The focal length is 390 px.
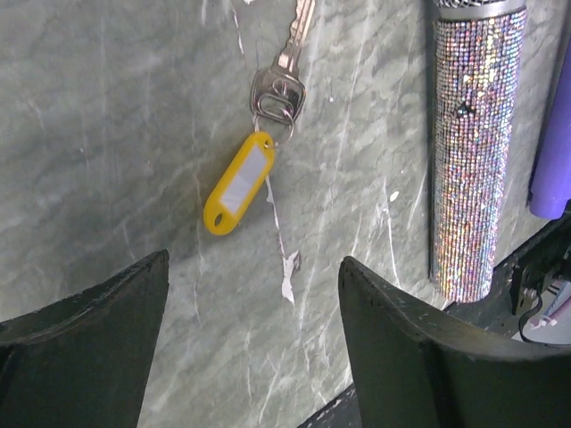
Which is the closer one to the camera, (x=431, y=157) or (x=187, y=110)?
(x=187, y=110)

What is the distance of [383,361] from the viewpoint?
9.1 centimetres

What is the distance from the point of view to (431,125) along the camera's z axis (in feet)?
0.784

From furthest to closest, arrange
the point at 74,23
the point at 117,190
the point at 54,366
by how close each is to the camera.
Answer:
the point at 117,190 → the point at 74,23 → the point at 54,366

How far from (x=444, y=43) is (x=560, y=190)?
216 millimetres

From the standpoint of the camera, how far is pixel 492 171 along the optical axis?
222 millimetres

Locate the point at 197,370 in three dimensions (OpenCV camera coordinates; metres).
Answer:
(-0.044, 0.079, 0.191)

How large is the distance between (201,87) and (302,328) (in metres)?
0.149

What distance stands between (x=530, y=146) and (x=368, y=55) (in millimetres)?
214

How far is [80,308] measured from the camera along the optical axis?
0.088m

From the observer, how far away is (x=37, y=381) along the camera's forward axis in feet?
0.208

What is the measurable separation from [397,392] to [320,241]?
0.134 meters

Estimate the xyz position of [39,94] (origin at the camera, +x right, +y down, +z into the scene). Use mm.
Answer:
(-77, -38, 116)

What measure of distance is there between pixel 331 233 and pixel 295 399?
116 millimetres

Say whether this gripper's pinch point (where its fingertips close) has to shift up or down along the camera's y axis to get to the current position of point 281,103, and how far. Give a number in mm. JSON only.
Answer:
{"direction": "up", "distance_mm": 67}

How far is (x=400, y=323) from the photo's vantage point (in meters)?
0.083

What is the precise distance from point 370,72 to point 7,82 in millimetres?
155

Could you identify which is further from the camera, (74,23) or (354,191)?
(354,191)

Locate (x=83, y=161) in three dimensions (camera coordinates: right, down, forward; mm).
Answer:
(-70, -18, 130)

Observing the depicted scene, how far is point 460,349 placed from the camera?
2.42 inches

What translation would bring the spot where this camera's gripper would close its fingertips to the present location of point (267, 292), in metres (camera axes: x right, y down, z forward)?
(0.003, 0.023, 0.053)

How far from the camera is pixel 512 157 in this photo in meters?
0.316

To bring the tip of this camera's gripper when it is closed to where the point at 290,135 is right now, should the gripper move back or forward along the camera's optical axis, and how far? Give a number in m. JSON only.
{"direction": "forward", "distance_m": 0.030}

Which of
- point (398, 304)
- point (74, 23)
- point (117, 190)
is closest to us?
point (398, 304)

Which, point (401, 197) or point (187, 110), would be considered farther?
point (401, 197)

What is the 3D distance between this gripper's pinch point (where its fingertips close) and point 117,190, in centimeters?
5.7

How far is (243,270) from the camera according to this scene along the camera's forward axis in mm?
188
